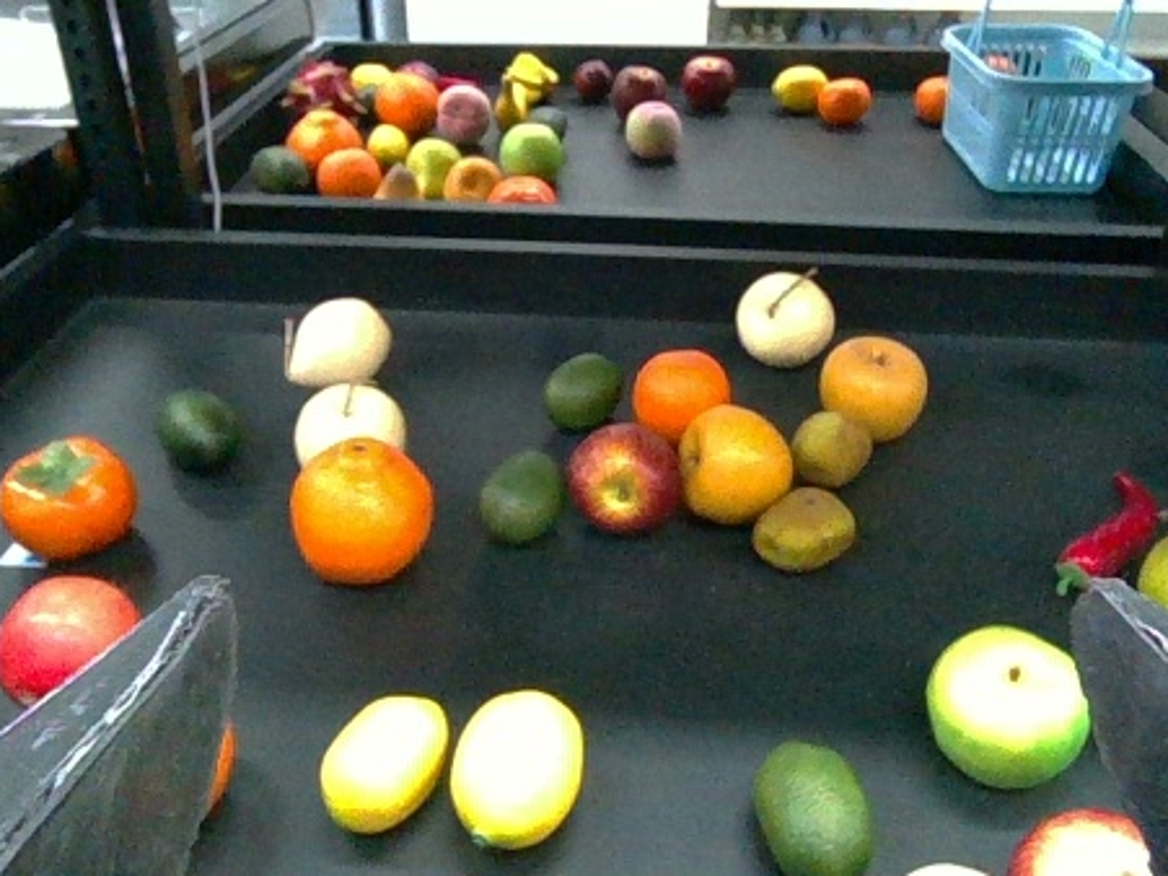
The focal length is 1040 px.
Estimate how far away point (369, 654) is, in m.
0.661
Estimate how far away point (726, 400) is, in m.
0.841
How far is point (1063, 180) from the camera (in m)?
1.383
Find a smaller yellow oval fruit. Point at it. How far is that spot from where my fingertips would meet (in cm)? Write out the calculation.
Where the fingertips would meet: at (643, 617), depth ≈ 10.0 cm
Smaller yellow oval fruit: at (384, 763), depth ≈ 54.3 cm
Ahead = object depth - fingertip depth = 54.3 - 10.0 = 44.3 cm
Right of the fingertips ≈ -10.2 cm
Down from the fingertips ≈ 17.6 cm
Total distance = √(ahead² + right² + down²) = √(44.3² + (-10.2)² + 17.6²) = 48.7 cm
